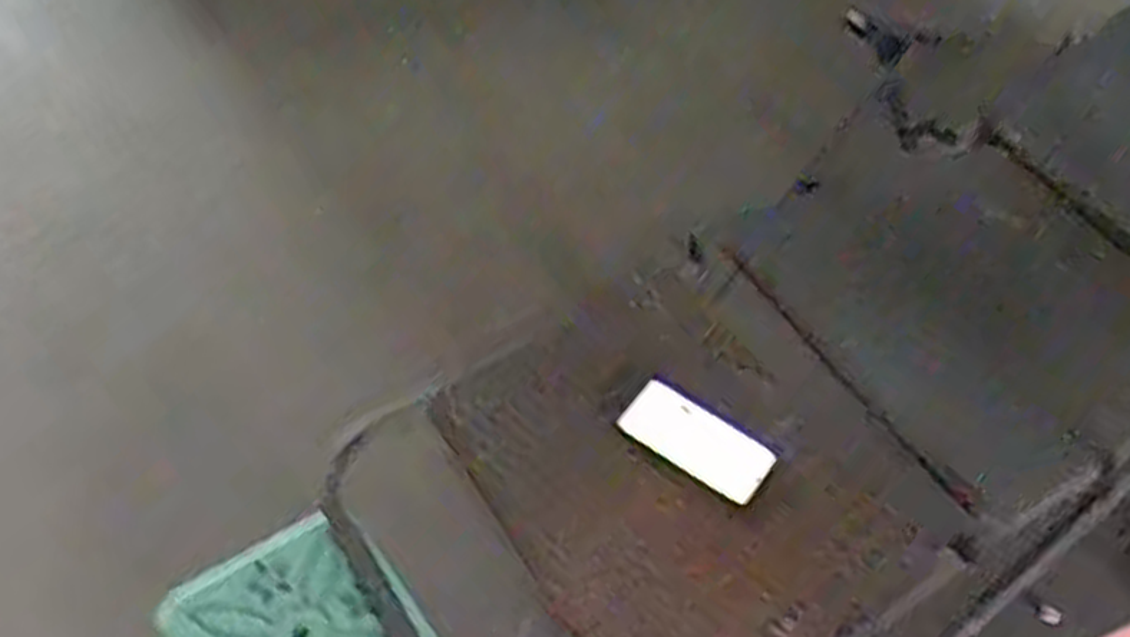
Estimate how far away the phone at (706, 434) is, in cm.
119.2
